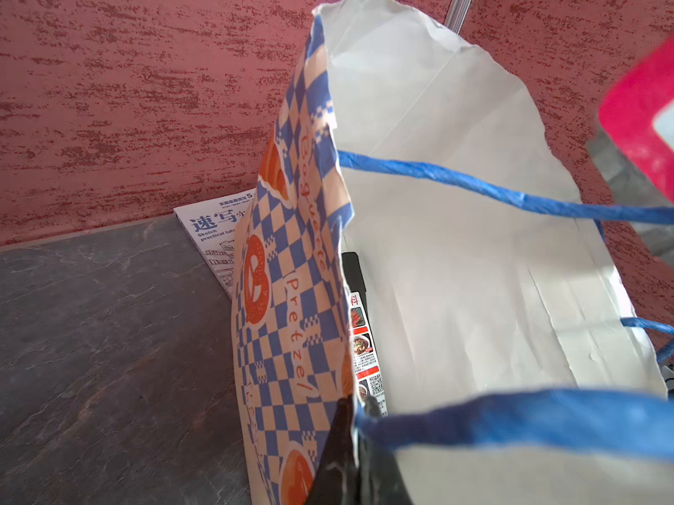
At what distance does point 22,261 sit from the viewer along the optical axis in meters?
0.42

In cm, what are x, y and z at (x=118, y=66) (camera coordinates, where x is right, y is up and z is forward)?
(-29.7, 23.8, 40.9)

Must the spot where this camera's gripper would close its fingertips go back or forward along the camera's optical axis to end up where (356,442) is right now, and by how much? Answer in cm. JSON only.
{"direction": "back", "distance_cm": 2.2}

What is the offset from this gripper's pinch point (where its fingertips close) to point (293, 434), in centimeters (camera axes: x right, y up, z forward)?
(-2.7, -2.8, 3.7)

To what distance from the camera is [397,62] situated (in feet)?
0.54

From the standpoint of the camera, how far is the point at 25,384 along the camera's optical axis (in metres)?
0.33

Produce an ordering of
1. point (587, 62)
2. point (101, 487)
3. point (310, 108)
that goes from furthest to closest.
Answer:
point (587, 62) → point (101, 487) → point (310, 108)

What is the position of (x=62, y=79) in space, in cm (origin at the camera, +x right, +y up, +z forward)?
(-34.8, 20.7, 38.7)

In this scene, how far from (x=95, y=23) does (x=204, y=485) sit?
516 mm

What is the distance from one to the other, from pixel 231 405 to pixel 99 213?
1.296 feet

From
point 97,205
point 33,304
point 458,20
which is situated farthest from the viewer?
point 458,20

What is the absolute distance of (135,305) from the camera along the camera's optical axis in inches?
16.15

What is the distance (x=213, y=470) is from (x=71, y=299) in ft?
0.94

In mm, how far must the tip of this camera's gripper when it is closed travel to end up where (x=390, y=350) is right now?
219

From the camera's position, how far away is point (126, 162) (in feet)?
1.59

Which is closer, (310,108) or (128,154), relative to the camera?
(310,108)

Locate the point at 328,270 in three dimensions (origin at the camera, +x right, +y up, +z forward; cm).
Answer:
(-0.3, -0.6, 10.1)

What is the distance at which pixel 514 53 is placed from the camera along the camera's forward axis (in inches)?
24.78

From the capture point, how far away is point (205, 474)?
0.30 metres

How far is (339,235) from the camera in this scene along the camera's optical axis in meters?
0.09

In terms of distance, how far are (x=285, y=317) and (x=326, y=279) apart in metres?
0.04

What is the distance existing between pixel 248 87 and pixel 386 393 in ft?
1.70

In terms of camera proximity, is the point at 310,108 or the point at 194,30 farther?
the point at 194,30

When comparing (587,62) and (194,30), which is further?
(587,62)

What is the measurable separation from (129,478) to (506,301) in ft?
1.26

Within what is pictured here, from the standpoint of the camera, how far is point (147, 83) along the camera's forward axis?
0.44 m

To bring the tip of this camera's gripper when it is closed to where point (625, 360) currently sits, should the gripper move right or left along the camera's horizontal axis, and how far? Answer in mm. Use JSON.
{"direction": "right", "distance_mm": 190}
